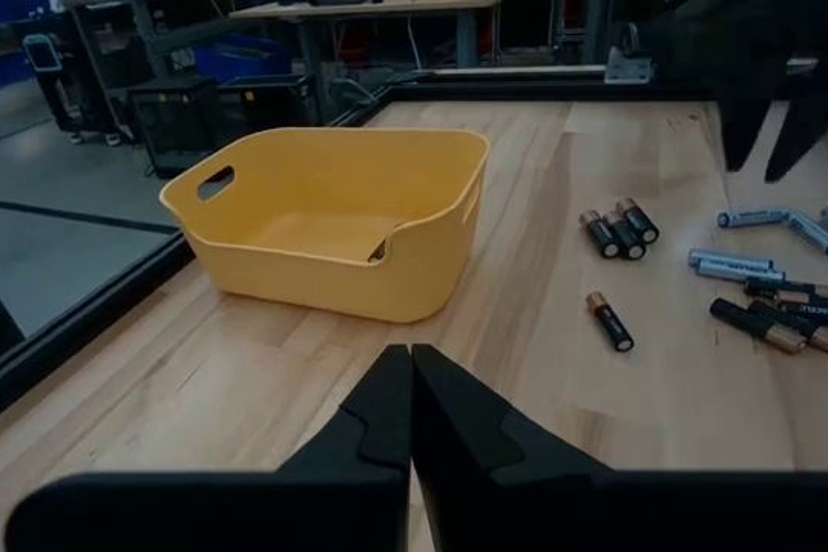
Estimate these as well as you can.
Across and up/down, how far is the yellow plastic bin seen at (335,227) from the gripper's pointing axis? left by 3.3 cm, down by 4.4 cm
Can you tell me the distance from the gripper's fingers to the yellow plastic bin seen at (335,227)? 31.1 cm
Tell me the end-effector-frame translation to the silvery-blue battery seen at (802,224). right by 28.5 cm, down by 2.2 cm, forward by 22.7 cm
